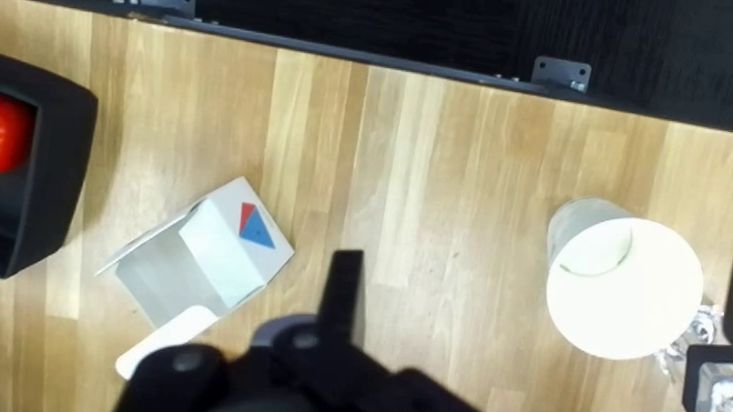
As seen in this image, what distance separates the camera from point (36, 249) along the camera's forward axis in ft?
1.65

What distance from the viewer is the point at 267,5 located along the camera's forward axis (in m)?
1.20

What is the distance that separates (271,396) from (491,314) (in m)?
0.41

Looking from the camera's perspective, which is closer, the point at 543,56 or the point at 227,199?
the point at 227,199

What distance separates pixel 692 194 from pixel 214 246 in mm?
327

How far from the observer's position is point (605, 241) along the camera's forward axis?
1.534ft

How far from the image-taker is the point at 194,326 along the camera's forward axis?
1.260 ft

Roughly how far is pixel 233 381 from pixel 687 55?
1.16 meters

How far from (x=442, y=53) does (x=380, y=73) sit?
2.365 ft

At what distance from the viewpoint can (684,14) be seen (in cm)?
106.9

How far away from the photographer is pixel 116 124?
0.51m

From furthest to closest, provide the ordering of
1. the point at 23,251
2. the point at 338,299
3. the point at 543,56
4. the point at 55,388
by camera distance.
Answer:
1. the point at 543,56
2. the point at 55,388
3. the point at 23,251
4. the point at 338,299

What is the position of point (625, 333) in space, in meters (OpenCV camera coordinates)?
(0.158, 0.078, 0.396)

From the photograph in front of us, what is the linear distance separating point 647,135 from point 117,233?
0.40 metres

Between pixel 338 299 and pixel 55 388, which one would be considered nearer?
pixel 338 299

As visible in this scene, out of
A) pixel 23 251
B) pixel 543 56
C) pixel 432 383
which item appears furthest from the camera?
pixel 543 56

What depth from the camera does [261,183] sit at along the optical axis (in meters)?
0.51

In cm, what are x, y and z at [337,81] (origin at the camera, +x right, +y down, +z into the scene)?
(-2.0, -8.9, 47.7)

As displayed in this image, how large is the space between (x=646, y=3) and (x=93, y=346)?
0.97 meters

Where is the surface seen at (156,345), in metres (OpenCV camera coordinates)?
(-0.116, 0.077, 0.385)

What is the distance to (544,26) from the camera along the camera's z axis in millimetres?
1116

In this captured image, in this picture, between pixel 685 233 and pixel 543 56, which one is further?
pixel 543 56

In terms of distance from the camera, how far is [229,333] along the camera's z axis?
1.773 ft
